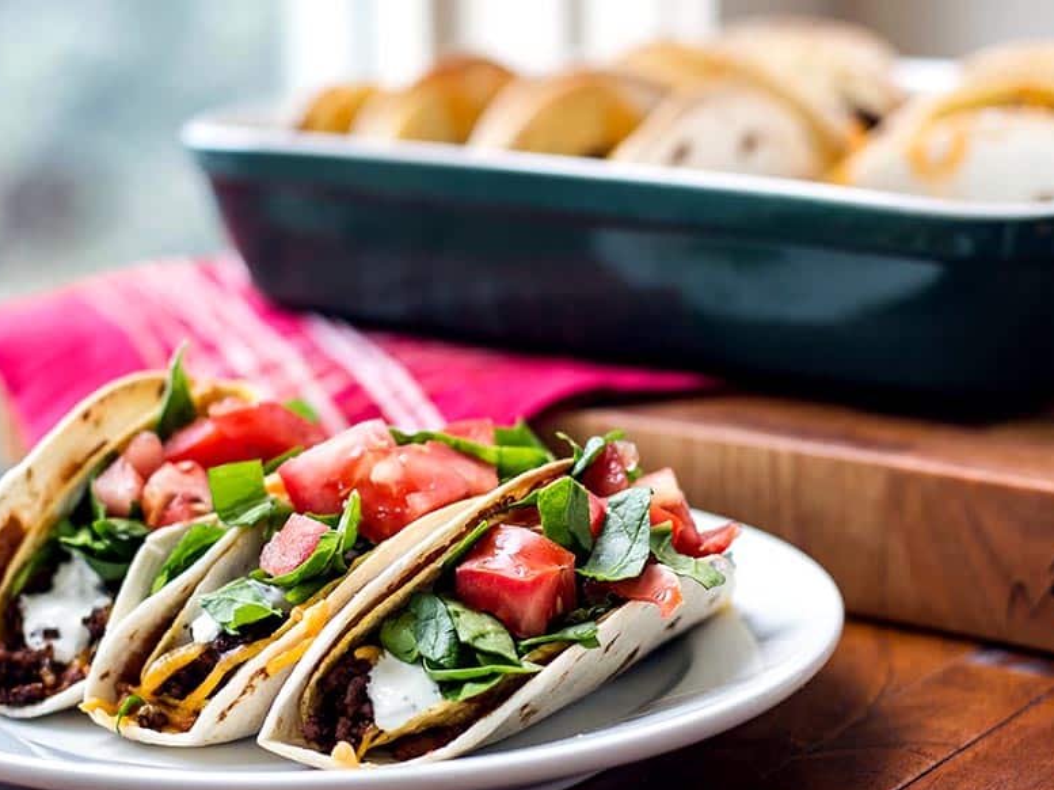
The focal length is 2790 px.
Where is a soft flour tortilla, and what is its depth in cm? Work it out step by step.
Pixel: (533, 692)
Edges: (281, 692), (733, 582)
Span in the image = √((733 - 281)² + (692 - 582)²) = 465 px
Actual span ≈ 11.4 cm
Depth = focal length × actual span / span in the image = 2790 × 11.4 / 465 = 68.4 cm
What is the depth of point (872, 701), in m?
0.779
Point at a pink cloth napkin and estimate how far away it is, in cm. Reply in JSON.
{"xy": [261, 356], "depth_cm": 101.3}
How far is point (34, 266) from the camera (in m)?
1.382
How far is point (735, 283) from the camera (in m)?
0.916
